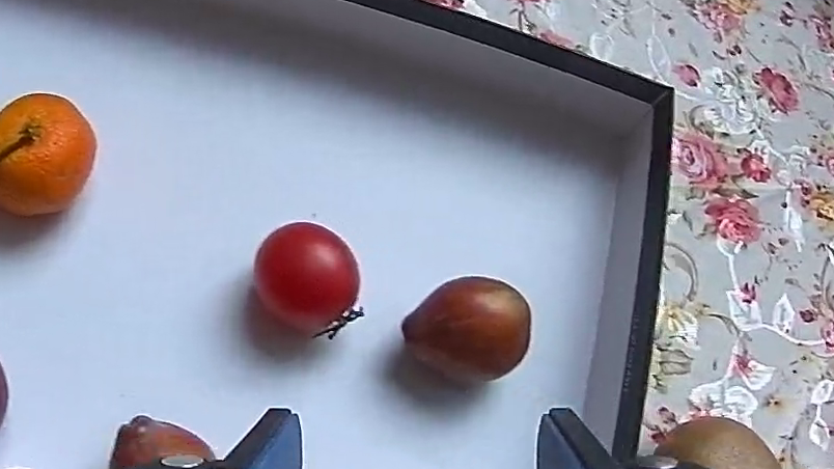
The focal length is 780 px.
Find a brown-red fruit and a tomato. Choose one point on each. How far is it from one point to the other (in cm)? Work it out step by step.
Brown-red fruit: at (469, 327), depth ≈ 25.0 cm
Tomato: at (307, 272), depth ≈ 24.5 cm
Offset in the image plane ≈ 5.5 cm
Depth offset = 25.0 - 24.5 = 0.5 cm
Straight-line distance = √(offset in the image plane² + depth offset²) = √(5.5² + 0.5²) = 5.5 cm
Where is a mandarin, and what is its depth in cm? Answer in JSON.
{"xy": [37, 153], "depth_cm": 23.4}
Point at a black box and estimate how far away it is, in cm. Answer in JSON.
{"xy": [650, 233], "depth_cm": 27.4}
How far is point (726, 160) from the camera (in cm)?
34.0
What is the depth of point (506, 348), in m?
0.253
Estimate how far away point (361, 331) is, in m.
0.270
